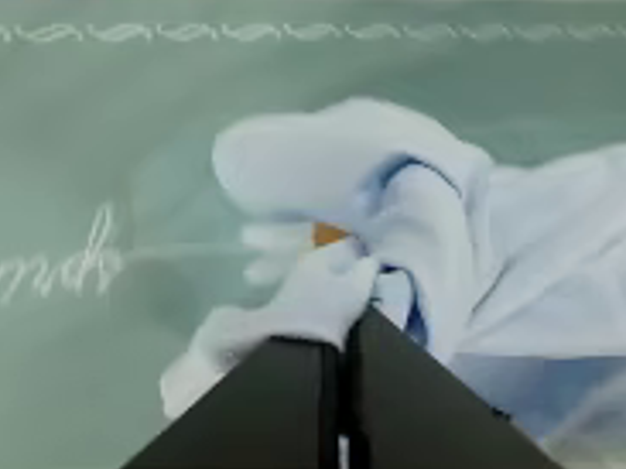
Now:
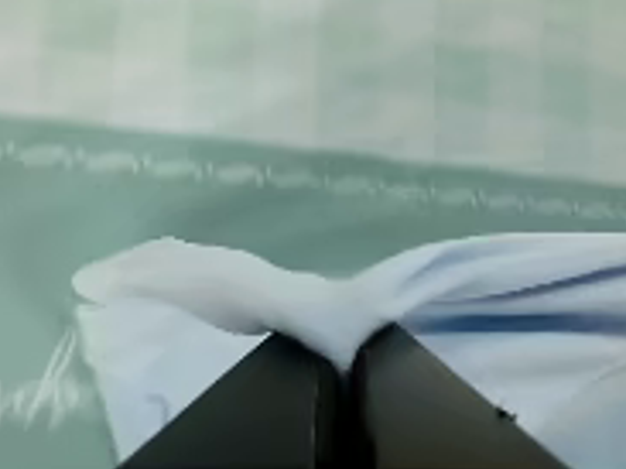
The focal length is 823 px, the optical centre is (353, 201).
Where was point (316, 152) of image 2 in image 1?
[310, 6]
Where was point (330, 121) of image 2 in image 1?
out of view
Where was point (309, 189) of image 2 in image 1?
[306, 47]
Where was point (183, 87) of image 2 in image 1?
out of view
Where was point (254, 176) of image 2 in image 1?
[247, 39]
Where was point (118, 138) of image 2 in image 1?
[101, 15]
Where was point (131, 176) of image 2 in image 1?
[120, 53]
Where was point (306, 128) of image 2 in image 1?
out of view
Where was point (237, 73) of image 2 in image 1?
out of view
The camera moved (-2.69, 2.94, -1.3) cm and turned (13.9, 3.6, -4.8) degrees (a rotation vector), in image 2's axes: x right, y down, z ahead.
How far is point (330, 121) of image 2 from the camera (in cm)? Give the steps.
Match in image 1: out of view, so can't triangulate
Depth ≈ 48.5 cm
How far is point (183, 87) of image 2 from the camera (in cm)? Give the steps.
Match in image 1: out of view, so can't triangulate
Depth ≈ 46.0 cm
